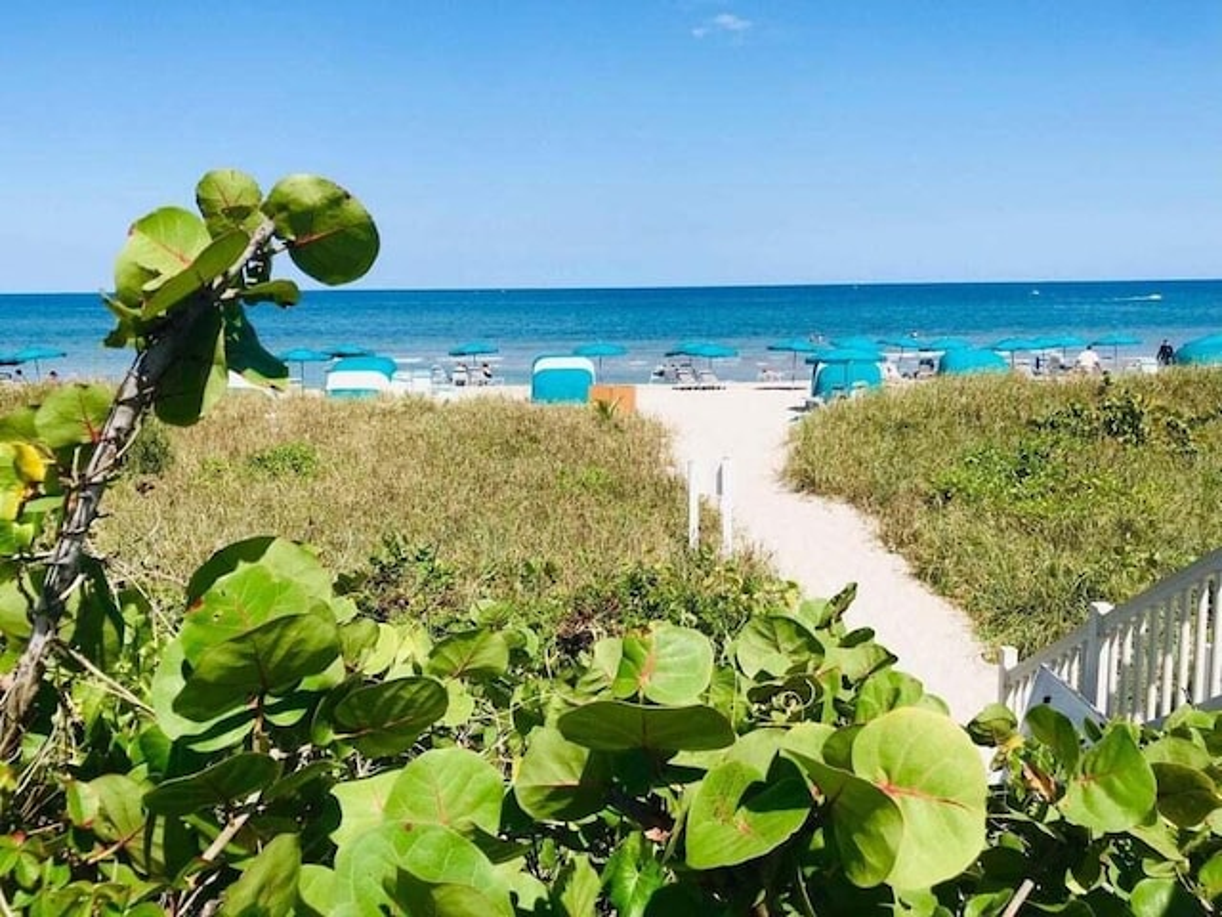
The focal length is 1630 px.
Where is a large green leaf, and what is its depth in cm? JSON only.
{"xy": [927, 791], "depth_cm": 167.6}
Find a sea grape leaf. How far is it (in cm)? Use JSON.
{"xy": [646, 726], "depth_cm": 168.5}
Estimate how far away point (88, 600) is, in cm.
176.6
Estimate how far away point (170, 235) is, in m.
1.72
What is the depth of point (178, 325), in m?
1.72
